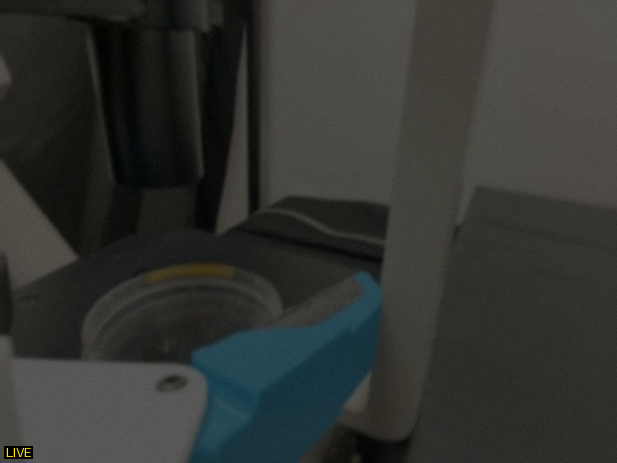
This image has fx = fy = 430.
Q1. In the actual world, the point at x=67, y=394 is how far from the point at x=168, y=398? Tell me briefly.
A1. About 0.014 metres.

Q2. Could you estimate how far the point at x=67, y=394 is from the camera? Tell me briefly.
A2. Maybe 0.060 metres.

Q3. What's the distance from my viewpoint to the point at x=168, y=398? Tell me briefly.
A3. 0.062 metres.

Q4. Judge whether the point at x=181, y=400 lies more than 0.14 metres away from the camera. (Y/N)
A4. N

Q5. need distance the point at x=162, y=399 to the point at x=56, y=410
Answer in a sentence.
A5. I get 0.013 metres.

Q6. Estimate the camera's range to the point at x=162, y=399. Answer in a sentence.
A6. I'd estimate 0.062 metres.

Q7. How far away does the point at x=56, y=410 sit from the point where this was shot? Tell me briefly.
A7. Estimated at 0.057 metres.

